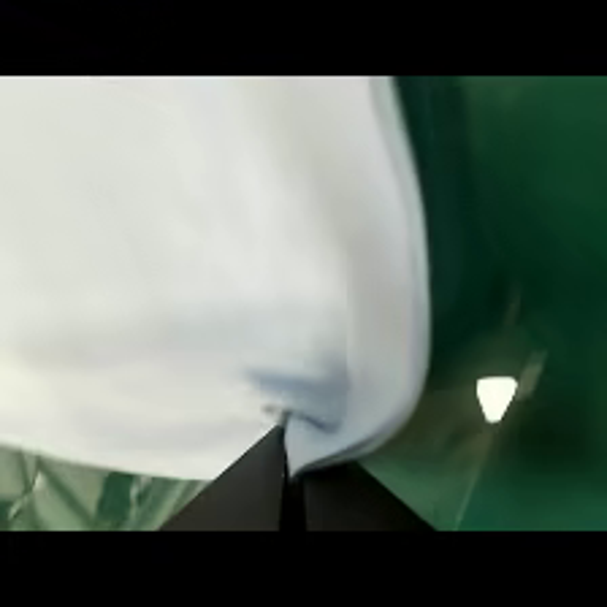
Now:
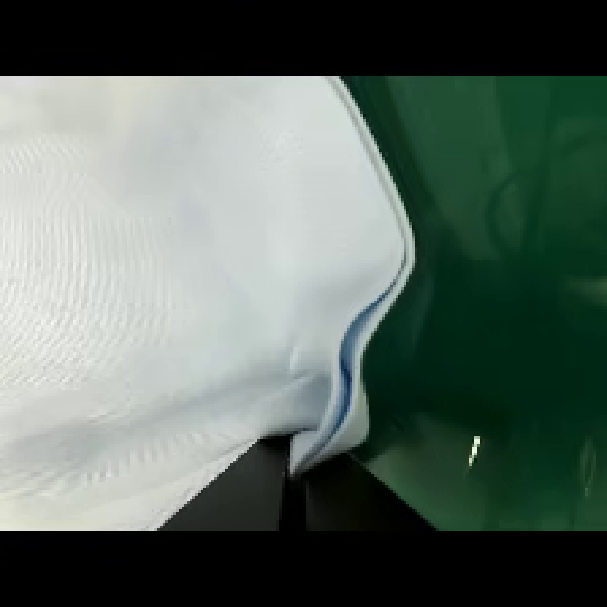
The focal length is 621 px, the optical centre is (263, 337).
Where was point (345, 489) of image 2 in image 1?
on the gripper
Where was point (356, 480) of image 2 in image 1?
on the gripper
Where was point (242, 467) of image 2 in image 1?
on the gripper
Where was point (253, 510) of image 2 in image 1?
on the gripper
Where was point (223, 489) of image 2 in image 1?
on the gripper
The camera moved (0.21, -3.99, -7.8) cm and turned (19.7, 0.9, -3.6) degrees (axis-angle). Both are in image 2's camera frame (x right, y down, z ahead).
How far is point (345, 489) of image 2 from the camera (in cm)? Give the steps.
Same point in image 1: it moves with the camera, so can't triangulate
Depth by eye ≈ 12.3 cm
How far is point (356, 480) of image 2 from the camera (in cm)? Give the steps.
Same point in image 1: it moves with the camera, so can't triangulate
Depth by eye ≈ 12.5 cm
